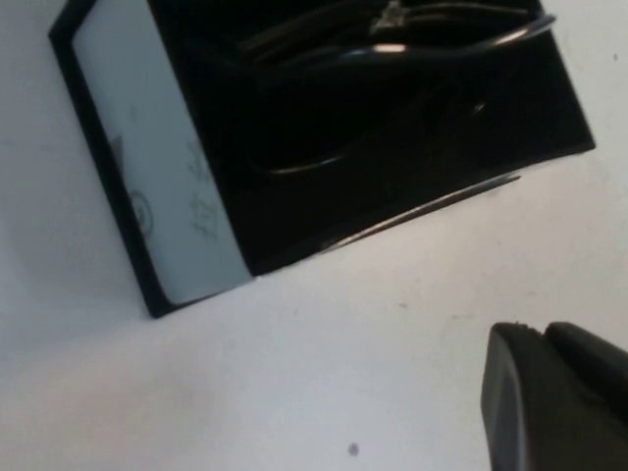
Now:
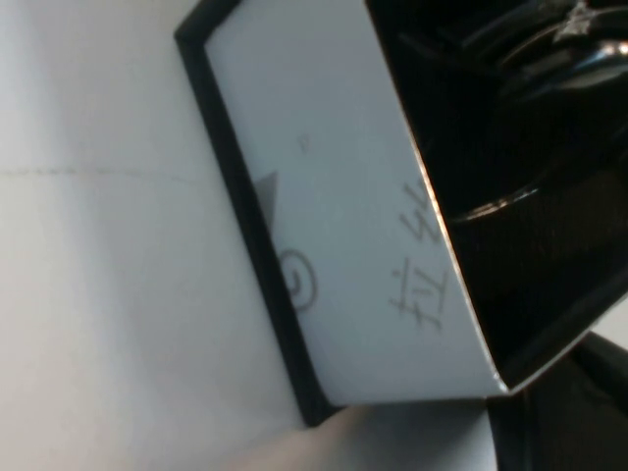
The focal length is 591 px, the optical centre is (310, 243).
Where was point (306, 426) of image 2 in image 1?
[151, 318]
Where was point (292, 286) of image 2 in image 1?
[139, 217]
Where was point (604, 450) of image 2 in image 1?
on the gripper
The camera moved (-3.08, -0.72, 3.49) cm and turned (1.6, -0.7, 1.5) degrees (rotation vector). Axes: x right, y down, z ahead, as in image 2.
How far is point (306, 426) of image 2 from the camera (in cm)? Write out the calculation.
Match in image 1: (151, 318)
Lens distortion: small
With the camera's turn undone = (151, 318) rotated by (-1.6, 0.7, -1.5) degrees = (160, 339)
Shift in x = 160 - 306 = -146 px
Pixels from centre = 160 - 310 = -150 px
Depth = (focal length × move right - pixels from centre × move ahead) / shift = (591 × (-3.08) - (-150) × 3.49) / (-146) = (-1820.28 - (-523.5)) / (-146) = -1296.78 / (-146) = 8.9 cm
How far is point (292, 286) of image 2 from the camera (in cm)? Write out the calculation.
Match in image 1: (139, 217)
Lens distortion: small
With the camera's turn undone = (139, 217) rotated by (-1.6, 0.7, -1.5) degrees = (147, 238)
Shift in x = 147 - 292 = -145 px
Pixels from centre = 147 - 310 = -163 px
Depth = (focal length × move right - pixels from centre × move ahead) / shift = (591 × (-3.08) - (-163) × 3.49) / (-145) = (-1820.28 - (-568.87)) / (-145) = -1251.41 / (-145) = 8.6 cm
